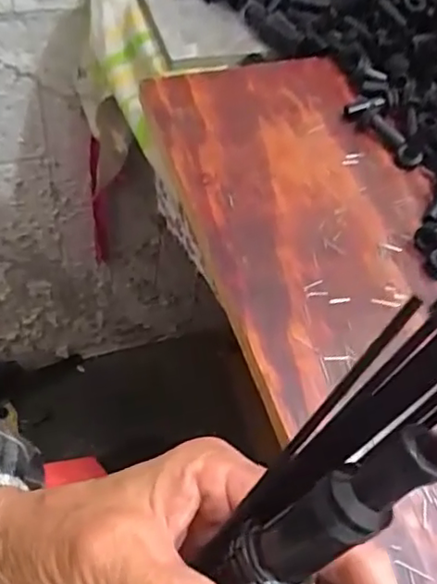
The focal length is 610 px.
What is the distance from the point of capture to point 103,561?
0.524 feet

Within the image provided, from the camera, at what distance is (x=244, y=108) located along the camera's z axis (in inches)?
19.63

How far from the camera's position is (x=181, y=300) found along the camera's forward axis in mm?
1280

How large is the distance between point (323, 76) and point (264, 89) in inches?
2.33

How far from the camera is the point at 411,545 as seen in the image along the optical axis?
304 mm

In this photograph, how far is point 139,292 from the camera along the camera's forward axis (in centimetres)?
113.7

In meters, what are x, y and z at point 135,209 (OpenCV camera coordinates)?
(-0.127, -0.115, 0.958)

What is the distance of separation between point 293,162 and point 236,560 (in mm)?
358

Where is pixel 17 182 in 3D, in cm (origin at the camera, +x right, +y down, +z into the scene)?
(-27.3, -14.0, 85.2)

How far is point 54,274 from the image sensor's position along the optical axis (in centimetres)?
102.5

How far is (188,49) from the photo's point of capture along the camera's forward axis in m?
0.553

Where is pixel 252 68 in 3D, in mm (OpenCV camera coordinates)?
(24, -170, 534)

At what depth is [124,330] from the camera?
49.46 inches

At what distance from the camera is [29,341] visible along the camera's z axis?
1.149 m

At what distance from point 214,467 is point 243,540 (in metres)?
0.043
